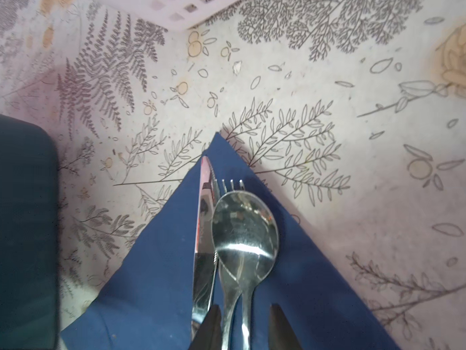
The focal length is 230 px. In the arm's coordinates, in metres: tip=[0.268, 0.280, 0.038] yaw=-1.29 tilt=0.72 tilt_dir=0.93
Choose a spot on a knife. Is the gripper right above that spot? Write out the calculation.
Knife: at (204, 269)
Going straight down, the gripper lands at: (262, 300)
Gap right in the image ≈ -0.035 m
Gap up in the image ≈ 0.011 m
Image right, in the arm's axes = (cos(yaw), sin(yaw)) = (cos(-1.29), sin(-1.29)) = (0.277, -0.961)
Image up, in the arm's axes = (-sin(yaw), cos(yaw)) = (0.961, 0.277)
Move = gap right * image right + gap up * image up = -0.035 * (0.277, -0.961) + 0.011 * (0.961, 0.277) = (0.001, 0.037) m
Goal = tip + move = (0.268, 0.280) + (0.001, 0.037) = (0.269, 0.317) m
Length of the move = sqrt(0.001^2 + 0.037^2) = 0.037 m
Lined up (within 0.02 m)? 0.037 >= 0.02, so no
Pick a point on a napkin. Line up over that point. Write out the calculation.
Napkin: at (126, 340)
Going straight down, the gripper lands at: (262, 300)
Gap right in the image ≈ -0.106 m
Gap up in the image ≈ -0.044 m
Image right, in the arm's axes = (cos(yaw), sin(yaw)) = (cos(-1.29), sin(-1.29)) = (0.277, -0.961)
Image up, in the arm's axes = (-sin(yaw), cos(yaw)) = (0.961, 0.277)
Move = gap right * image right + gap up * image up = -0.106 * (0.277, -0.961) + (-0.044) * (0.961, 0.277) = (-0.072, 0.090) m
Goal = tip + move = (0.268, 0.280) + (-0.072, 0.090) = (0.196, 0.370) m
Length of the move = sqrt((-0.072)^2 + 0.090^2) = 0.115 m
Lined up before moving (within 0.02 m)? 0.115 >= 0.02, so no
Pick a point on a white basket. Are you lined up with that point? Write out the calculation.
White basket: at (175, 11)
Going straight down, the gripper lands at: (262, 300)
Gap right in the image ≈ -0.037 m
Gap up in the image ≈ 0.141 m
Image right, in the arm's axes = (cos(yaw), sin(yaw)) = (cos(-1.29), sin(-1.29)) = (0.277, -0.961)
Image up, in the arm's axes = (-sin(yaw), cos(yaw)) = (0.961, 0.277)
Move = gap right * image right + gap up * image up = -0.037 * (0.277, -0.961) + 0.141 * (0.961, 0.277) = (0.125, 0.075) m
Goal = tip + move = (0.268, 0.280) + (0.125, 0.075) = (0.393, 0.355) m
Length of the move = sqrt(0.125^2 + 0.075^2) = 0.146 m
Lined up (within 0.02 m)? 0.146 >= 0.02, so no
